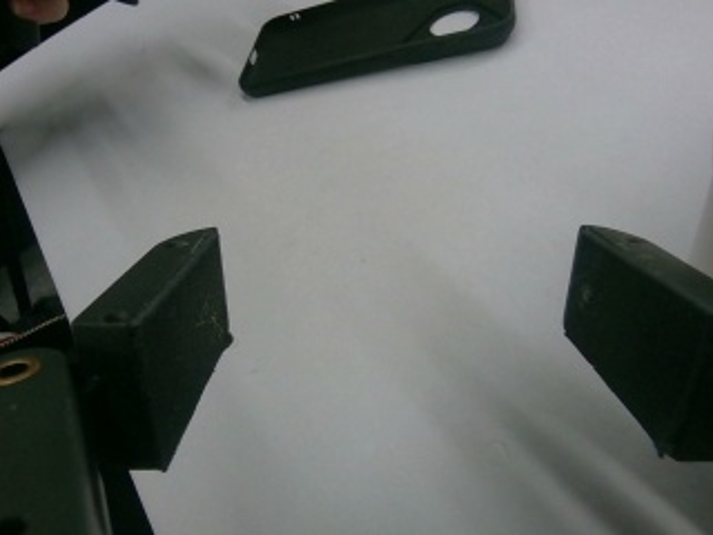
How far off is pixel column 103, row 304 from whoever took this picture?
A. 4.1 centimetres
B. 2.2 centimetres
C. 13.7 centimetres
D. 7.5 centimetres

D

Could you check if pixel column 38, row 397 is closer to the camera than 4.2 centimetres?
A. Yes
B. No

B

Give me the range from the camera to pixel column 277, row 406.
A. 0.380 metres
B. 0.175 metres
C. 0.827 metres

B

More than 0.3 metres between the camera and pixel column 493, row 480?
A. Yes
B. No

B

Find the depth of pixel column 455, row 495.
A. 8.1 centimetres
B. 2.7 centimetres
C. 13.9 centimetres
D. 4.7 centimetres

C

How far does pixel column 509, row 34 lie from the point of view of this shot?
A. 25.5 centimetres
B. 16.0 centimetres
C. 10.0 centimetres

A

